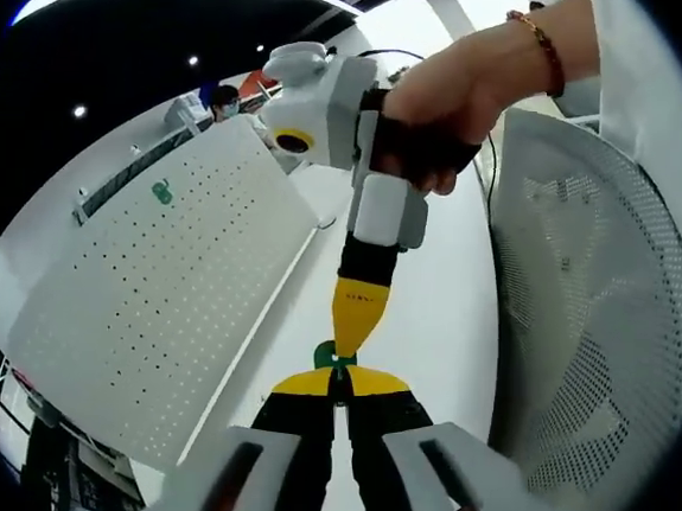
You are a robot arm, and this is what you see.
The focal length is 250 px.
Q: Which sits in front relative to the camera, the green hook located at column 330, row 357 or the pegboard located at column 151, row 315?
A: the green hook
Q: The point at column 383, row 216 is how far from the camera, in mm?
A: approx. 107 mm
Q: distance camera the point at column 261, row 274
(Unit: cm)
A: approx. 51.0 cm
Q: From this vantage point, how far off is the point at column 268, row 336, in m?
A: approx. 0.432 m
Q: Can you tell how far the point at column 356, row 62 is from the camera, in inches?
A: approx. 4.7 in
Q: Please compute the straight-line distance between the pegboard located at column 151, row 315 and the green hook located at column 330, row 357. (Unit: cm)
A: approx. 34.8 cm
